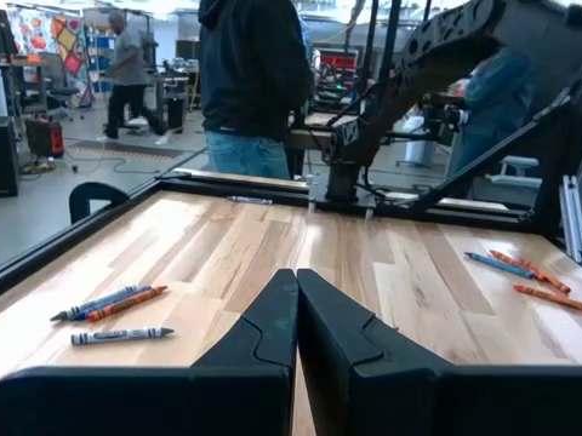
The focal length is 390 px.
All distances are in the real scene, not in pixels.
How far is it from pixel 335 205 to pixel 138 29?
4481 millimetres

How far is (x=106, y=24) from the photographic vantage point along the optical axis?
14.726 ft

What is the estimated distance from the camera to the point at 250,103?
1.096m

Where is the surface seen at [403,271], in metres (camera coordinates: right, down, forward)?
(0.153, 0.075, 0.553)

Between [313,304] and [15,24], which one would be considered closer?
[313,304]

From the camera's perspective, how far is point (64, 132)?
5.025 metres

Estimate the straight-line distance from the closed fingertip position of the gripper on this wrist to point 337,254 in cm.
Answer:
48.0

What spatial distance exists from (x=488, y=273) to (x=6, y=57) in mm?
4985

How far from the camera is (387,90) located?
578 mm

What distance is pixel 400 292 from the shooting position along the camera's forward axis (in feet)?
1.629

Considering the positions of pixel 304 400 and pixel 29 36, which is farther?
pixel 29 36

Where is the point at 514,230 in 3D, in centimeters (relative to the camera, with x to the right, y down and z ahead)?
(41.0, 2.4, 75.0)

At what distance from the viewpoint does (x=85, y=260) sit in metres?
0.487

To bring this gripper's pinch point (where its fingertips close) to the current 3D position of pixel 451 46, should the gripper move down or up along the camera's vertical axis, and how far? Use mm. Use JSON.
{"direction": "up", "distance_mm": 207}

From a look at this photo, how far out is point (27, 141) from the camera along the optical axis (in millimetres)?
4252

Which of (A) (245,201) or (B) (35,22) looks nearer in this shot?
(A) (245,201)

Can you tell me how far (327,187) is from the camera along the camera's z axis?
771 millimetres

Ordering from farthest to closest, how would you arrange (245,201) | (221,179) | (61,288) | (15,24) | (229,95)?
(15,24)
(229,95)
(221,179)
(245,201)
(61,288)

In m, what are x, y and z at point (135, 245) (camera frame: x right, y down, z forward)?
(-0.224, 0.039, 0.548)

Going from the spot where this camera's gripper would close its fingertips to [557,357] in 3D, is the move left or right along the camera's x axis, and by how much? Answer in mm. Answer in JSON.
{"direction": "right", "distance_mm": 259}

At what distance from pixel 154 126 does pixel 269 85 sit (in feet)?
14.440

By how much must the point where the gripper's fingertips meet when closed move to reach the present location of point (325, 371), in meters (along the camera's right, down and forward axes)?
(0.005, 0.010, -0.034)

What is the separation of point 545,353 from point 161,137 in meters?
5.468

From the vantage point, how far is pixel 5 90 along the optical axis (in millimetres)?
3983

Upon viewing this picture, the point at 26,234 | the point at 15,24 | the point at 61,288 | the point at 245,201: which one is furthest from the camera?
the point at 15,24

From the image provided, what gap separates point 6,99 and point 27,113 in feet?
1.607

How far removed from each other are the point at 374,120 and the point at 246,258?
0.289 meters
